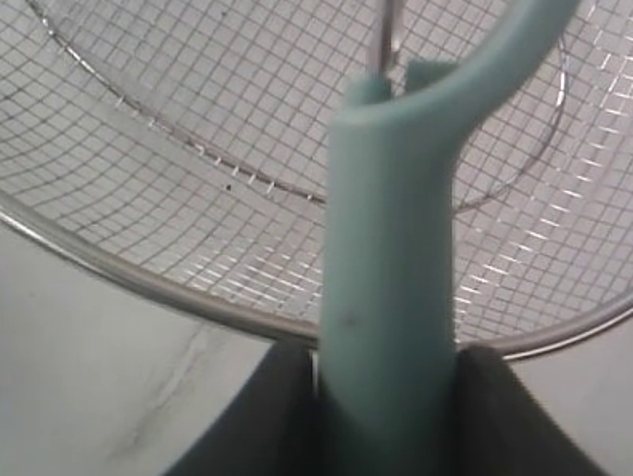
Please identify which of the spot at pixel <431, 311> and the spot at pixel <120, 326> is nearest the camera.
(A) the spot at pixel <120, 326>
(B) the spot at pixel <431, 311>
(B)

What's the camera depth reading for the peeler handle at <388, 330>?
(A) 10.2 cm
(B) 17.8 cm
(A)

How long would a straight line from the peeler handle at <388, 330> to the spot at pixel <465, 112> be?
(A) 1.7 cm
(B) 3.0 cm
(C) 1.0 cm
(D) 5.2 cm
(B)

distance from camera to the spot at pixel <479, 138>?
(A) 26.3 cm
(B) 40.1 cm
(A)

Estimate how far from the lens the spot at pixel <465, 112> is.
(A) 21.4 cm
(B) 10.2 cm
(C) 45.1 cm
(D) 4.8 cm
(B)

